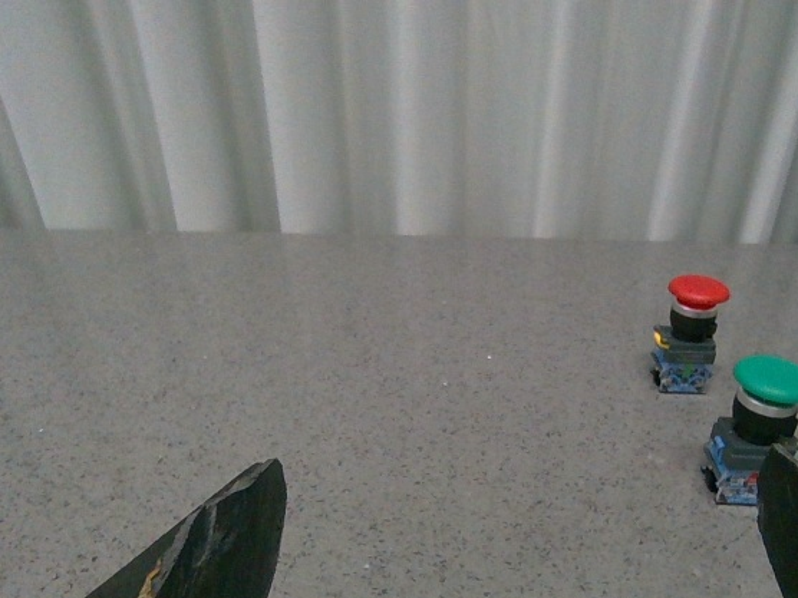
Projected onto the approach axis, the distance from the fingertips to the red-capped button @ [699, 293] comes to 25.2 centimeters.
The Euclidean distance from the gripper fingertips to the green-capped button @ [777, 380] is 23.1 centimeters.
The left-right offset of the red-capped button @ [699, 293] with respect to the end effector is 14.2 centimeters to the right.
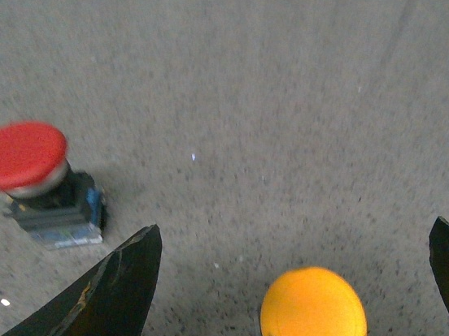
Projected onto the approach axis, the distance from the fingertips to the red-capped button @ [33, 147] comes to 4.6 centimeters.
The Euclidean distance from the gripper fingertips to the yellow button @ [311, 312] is 3.8 centimeters.
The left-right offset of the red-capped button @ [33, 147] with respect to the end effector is 10.8 centimeters to the left.
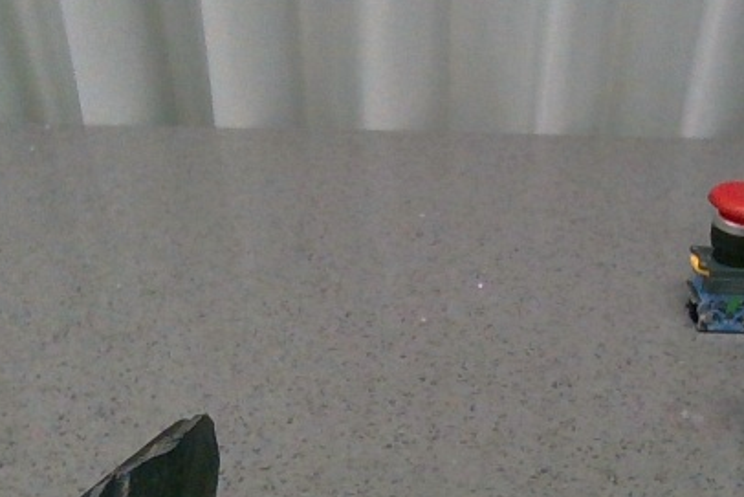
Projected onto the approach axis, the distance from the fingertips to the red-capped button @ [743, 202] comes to 25.3 centimeters.
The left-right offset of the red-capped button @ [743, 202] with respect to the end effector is 14.1 centimeters to the right.
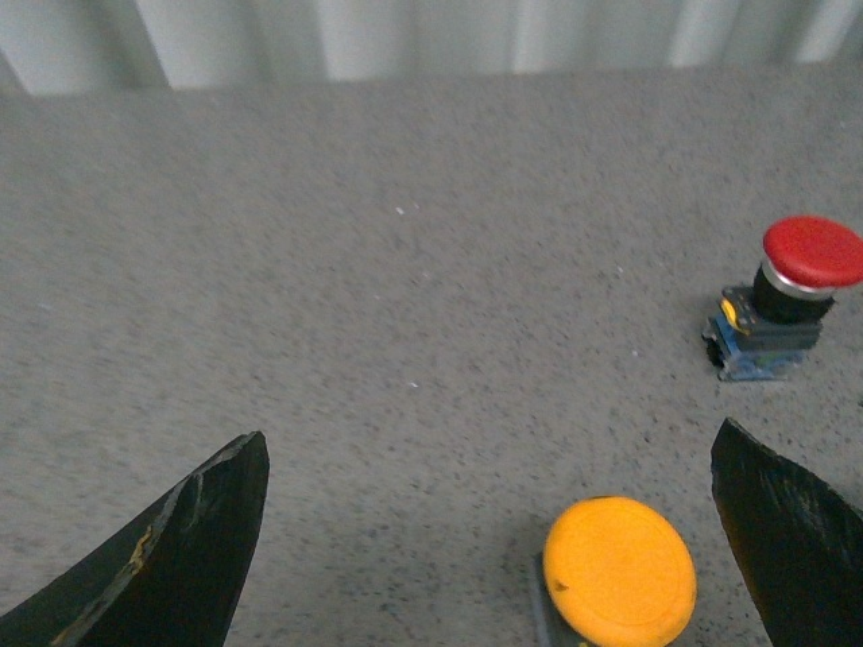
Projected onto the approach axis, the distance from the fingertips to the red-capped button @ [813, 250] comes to 11.5 centimeters.
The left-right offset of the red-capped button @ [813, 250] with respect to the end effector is 13.8 centimeters to the right.
